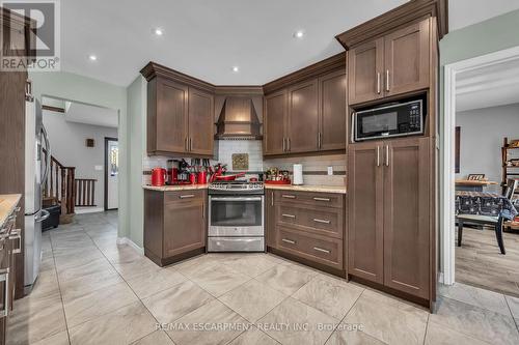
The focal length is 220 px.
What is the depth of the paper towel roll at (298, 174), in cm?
315.2
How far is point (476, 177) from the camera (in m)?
4.699
